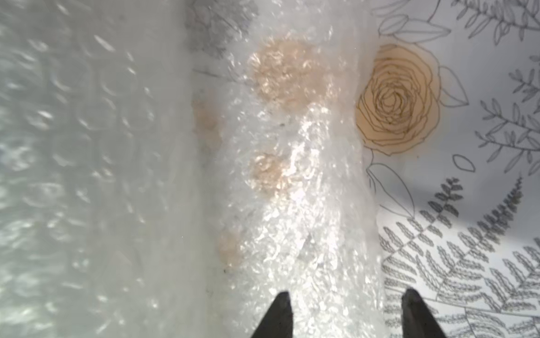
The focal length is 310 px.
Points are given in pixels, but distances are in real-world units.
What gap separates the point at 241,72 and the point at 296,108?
0.089 feet

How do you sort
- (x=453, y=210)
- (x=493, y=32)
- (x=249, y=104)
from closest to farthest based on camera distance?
(x=493, y=32)
(x=453, y=210)
(x=249, y=104)

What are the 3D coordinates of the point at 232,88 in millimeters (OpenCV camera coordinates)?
(-15, -32, 135)

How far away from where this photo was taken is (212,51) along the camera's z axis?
0.134 meters

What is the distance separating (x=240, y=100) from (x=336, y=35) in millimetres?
48

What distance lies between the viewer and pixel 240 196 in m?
0.142

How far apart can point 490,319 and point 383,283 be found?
4.3 cm

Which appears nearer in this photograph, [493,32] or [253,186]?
[493,32]

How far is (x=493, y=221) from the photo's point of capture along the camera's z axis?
0.104m

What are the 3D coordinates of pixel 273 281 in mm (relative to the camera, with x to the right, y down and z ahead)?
(3, 45, 145)

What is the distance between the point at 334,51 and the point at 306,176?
0.049 metres

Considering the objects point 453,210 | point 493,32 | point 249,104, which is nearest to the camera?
point 493,32

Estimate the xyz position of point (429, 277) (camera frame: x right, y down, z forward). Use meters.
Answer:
(0.064, 0.041, 0.120)

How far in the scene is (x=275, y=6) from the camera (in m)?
0.119

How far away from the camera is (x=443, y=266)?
0.382ft

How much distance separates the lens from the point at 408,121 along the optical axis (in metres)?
0.108

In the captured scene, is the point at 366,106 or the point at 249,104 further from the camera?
the point at 249,104

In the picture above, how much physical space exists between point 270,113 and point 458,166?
7.7cm

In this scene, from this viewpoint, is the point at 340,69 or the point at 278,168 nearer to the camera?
the point at 340,69

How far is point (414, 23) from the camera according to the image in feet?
0.322

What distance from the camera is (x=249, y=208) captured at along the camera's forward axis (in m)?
0.142

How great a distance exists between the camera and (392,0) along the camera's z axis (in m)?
0.100

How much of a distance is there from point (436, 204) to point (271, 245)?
0.071 meters
